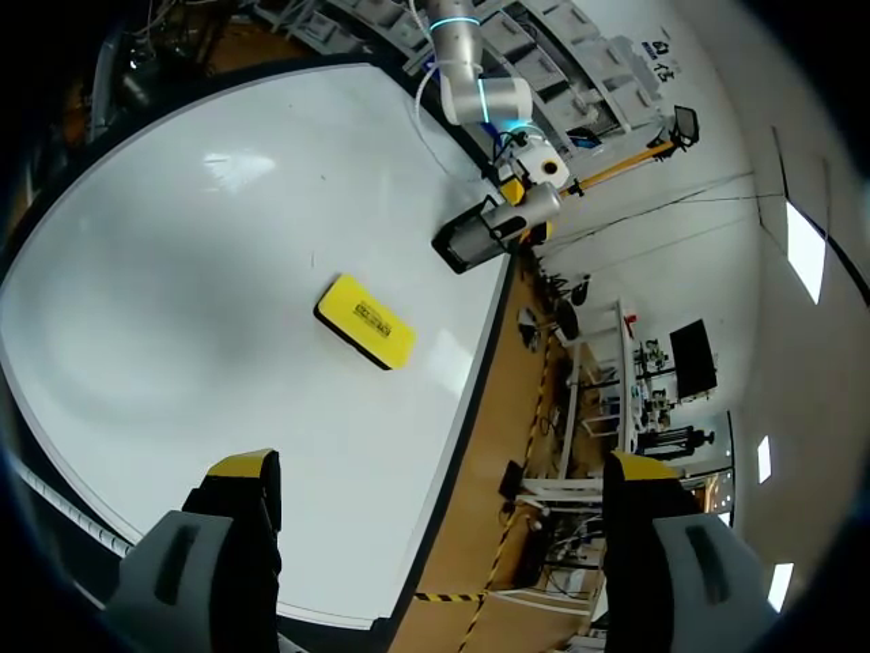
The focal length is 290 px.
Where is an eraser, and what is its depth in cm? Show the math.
Position in the image: (364, 321)
Opposite edges: (324, 289), (408, 358)
Apparent size = √((408 - 324)² + (358 - 289)²) = 109 px
Real size ≈ 11.6 cm
Distance from the camera = focal length · real size / apparent size = 290 · 11.6 / 109 = 30.9 cm
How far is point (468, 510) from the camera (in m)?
1.33
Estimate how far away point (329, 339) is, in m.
0.28
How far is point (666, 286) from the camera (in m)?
2.33
